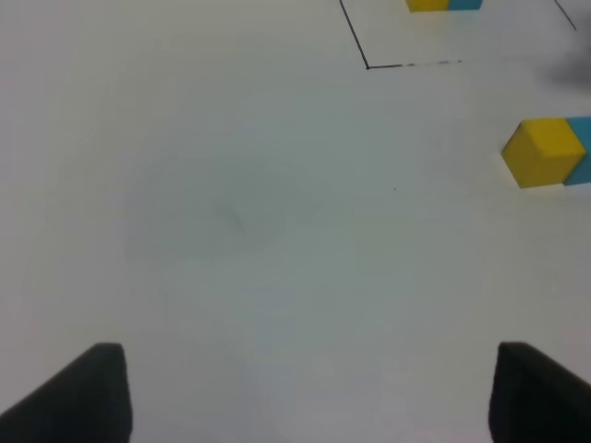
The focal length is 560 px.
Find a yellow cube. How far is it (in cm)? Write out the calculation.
Position in the image: (543, 152)
Edge pixels: (521, 122), (561, 181)
Span in pixels = √((561 − 521)² + (181 − 122)²) = 71 px
Actual span ≈ 6.0 cm
Distance from the camera = focal length × actual span ÷ span in pixels = 560 × 6.0 ÷ 71 = 47.3 cm
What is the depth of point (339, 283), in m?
0.396
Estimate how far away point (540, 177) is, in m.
0.457
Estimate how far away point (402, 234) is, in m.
0.424
